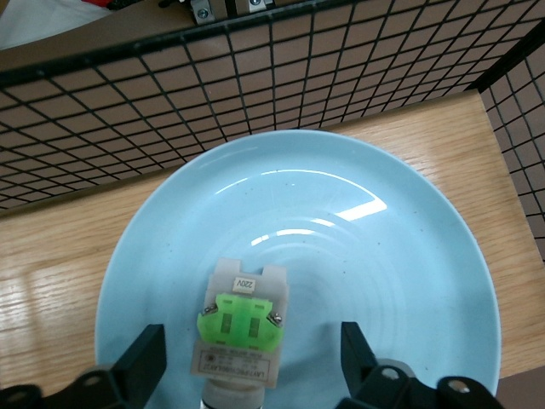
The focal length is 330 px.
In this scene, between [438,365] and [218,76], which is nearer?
[438,365]

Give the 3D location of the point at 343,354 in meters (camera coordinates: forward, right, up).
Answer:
(0.145, 0.030, -0.065)

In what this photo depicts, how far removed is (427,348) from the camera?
164mm

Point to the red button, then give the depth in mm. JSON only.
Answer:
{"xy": [240, 329], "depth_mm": 141}

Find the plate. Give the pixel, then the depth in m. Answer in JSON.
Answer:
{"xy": [383, 256], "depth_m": 0.172}

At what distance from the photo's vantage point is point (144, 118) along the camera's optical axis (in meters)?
0.173

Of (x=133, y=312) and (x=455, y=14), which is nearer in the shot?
(x=133, y=312)

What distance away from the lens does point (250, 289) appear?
150 mm

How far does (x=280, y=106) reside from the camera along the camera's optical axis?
319 millimetres

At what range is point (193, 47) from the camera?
35.5 cm

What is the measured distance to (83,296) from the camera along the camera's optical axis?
0.174 m

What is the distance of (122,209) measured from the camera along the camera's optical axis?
181 millimetres

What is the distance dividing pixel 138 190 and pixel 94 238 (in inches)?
1.38

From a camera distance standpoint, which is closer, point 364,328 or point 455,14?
point 364,328

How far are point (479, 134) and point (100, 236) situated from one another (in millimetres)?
222

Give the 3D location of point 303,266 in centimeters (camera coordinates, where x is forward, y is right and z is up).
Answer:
(17.0, 1.5, -3.0)

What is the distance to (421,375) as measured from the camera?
0.162 meters

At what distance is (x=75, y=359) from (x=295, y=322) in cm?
11.6

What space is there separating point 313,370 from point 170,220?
103 millimetres
